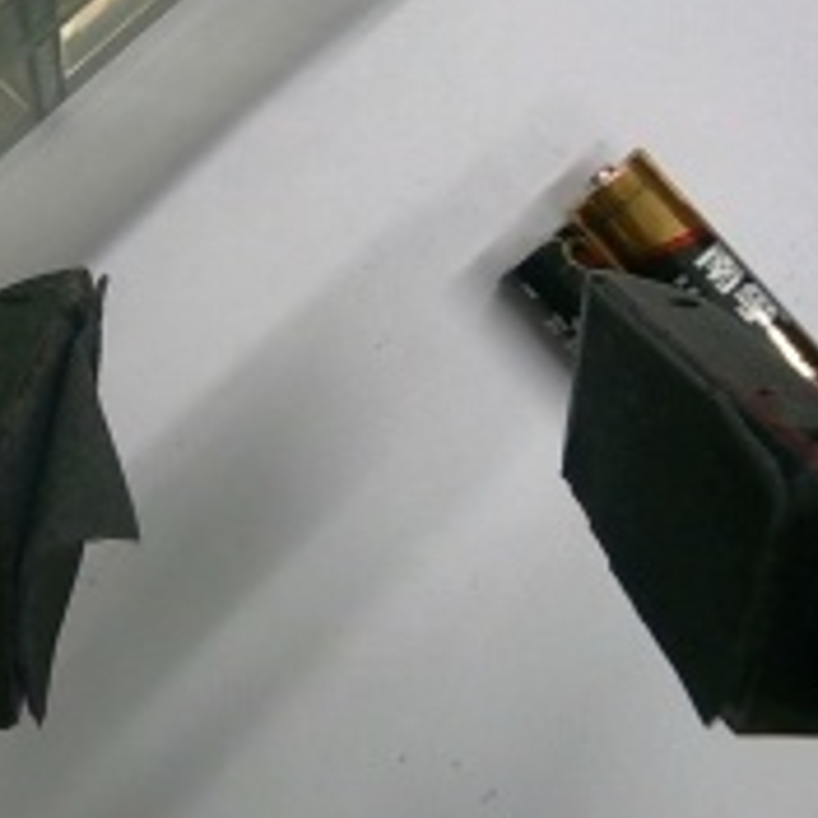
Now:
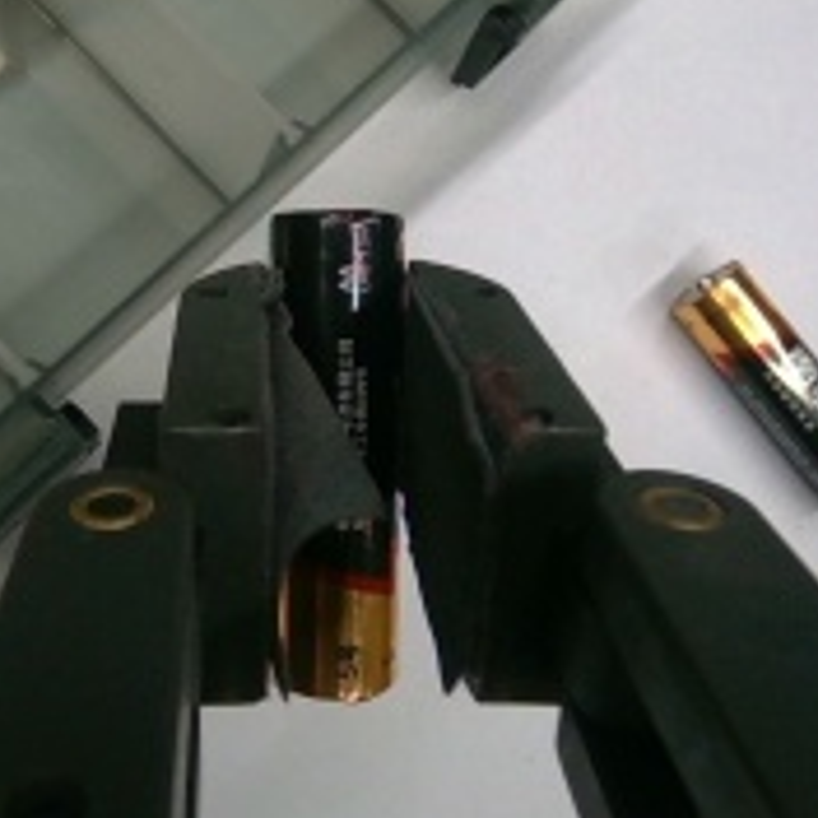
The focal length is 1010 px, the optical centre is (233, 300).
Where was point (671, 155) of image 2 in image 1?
[564, 37]
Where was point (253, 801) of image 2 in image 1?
[48, 817]
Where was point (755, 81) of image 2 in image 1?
out of view
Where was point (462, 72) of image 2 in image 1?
out of view
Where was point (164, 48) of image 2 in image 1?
out of view
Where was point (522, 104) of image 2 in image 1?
out of view
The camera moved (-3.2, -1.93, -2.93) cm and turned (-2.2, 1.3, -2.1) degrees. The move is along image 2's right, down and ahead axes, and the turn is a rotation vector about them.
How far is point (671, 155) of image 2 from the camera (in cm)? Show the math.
Same point in image 1: (564, 37)
Lens distortion: small
Without the rotation = (564, 37) rotated by (2.2, -1.3, 2.1) degrees = (552, 9)
Parallax in y = 9 - 155 = -146 px
Pixels from centre = 9 - 300 = -291 px
Depth = (focal length × move down - pixels from centre × move ahead) / parallax = (1010 × (-1.93) - (-291) × (-2.93)) / (-146) = (-1949.3 - 852.63) / (-146) = -2801.93 / (-146) = 19.2 cm
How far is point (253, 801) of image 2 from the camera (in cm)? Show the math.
Same point in image 1: (48, 817)
Lens distortion: small
Without the rotation = (48, 817) rotated by (2.2, -1.3, 2.1) degrees = (10, 764)
Parallax in x = 10 - 253 = -243 px
Pixels from centre = 10 - 233 = -223 px
Depth = (focal length × move right - pixels from centre × move ahead) / parallax = (1010 × (-3.2) - (-223) × (-2.93)) / (-243) = (-3232 - 653.39) / (-243) = -3885.39 / (-243) = 16.0 cm
